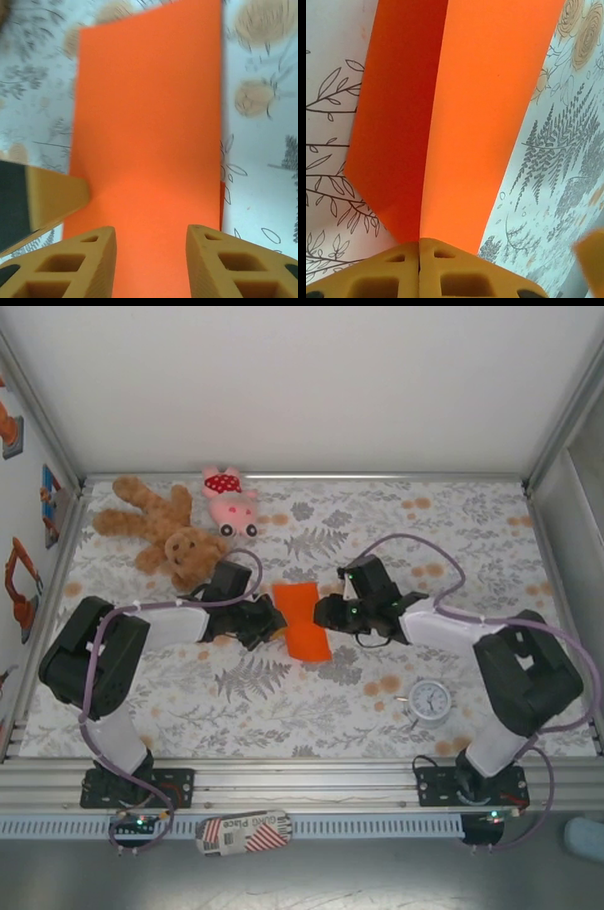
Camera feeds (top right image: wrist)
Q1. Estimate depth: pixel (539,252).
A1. 34.7cm.

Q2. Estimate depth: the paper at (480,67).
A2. 11.2cm.

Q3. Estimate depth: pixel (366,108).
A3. 8.1cm.

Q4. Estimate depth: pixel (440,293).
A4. 6.3cm.

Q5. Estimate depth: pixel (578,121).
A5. 25.4cm.

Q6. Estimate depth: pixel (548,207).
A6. 29.7cm.

